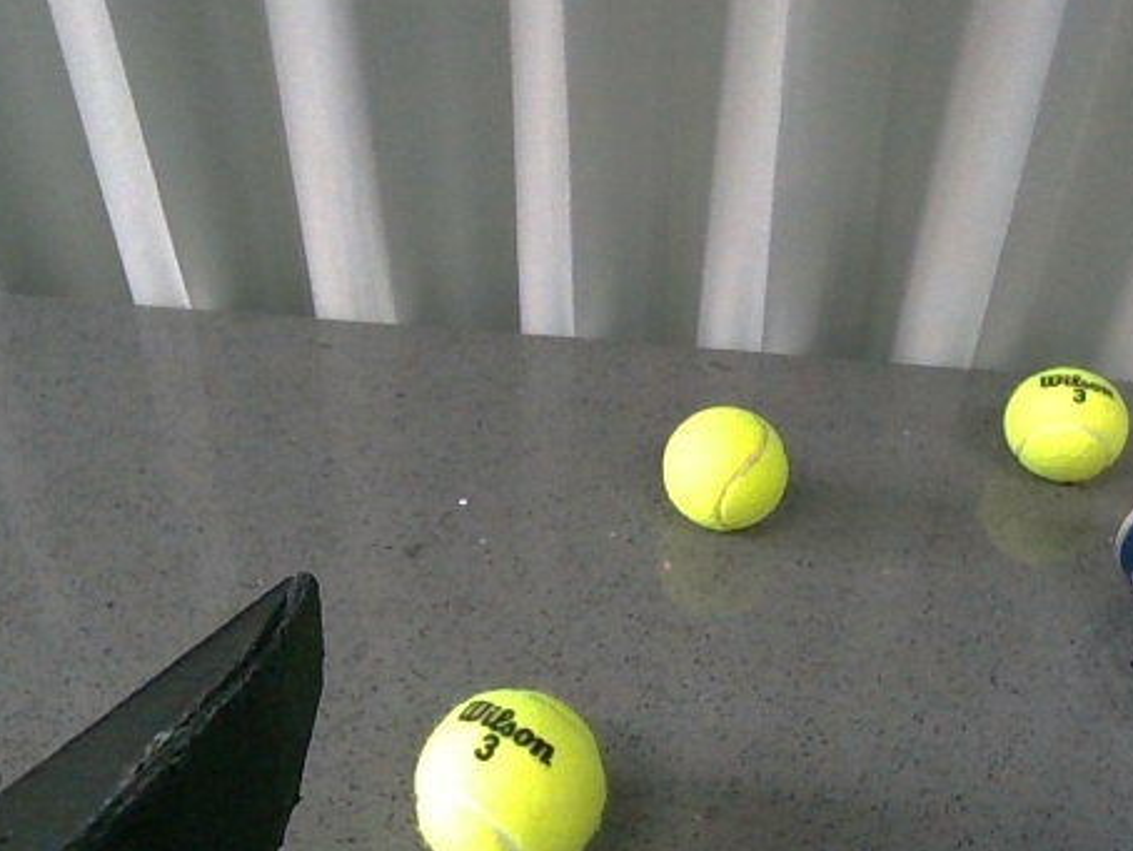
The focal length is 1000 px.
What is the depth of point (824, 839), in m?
0.385
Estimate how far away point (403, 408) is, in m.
0.636
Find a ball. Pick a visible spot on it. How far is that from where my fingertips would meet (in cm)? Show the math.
Where the fingertips would meet: at (717, 619), depth ≈ 10.2 cm
Ball: at (510, 787), depth ≈ 33.0 cm
Ahead = object depth - fingertip depth = 33.0 - 10.2 = 22.8 cm
Right of the fingertips ≈ -4.9 cm
Down from the fingertips ≈ 10.4 cm
Straight-line distance = √(ahead² + right² + down²) = √(22.8² + (-4.9)² + 10.4²) = 25.5 cm
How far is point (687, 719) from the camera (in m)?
0.432
